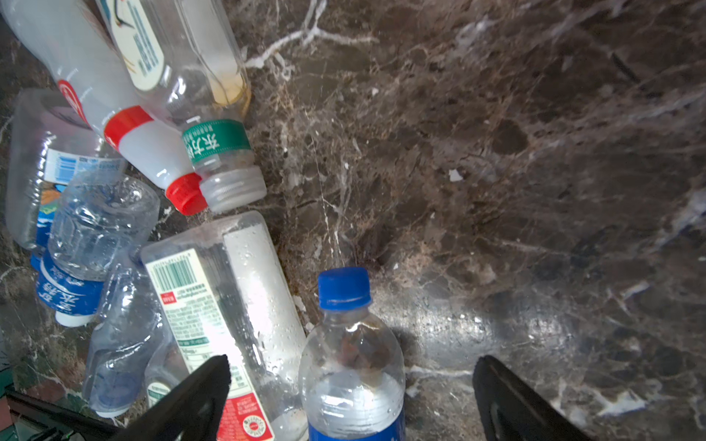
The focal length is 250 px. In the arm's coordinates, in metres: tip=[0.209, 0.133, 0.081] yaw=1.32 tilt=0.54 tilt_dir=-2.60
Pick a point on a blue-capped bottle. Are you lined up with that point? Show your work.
Blue-capped bottle: pixel (351, 368)
Going straight down, the gripper lands at: (395, 299)
Gap right in the image ≈ -0.012 m
Gap up in the image ≈ -0.021 m
Image right, in the arm's axes = (cos(yaw), sin(yaw)) = (cos(1.32), sin(1.32)) = (0.248, 0.969)
Image up, in the arm's axes = (-sin(yaw), cos(yaw)) = (-0.969, 0.248)
Move = gap right × image right + gap up × image up = -0.012 × (0.248, 0.969) + (-0.021) × (-0.969, 0.248) = (0.017, -0.017) m
Target = tip + move = (0.209, 0.133) + (0.017, -0.017) = (0.226, 0.116) m
Length of the move = √(0.017² + (-0.017)²) = 0.024 m
Lined up (within 0.02 m)? 0.024 ≥ 0.02, so no
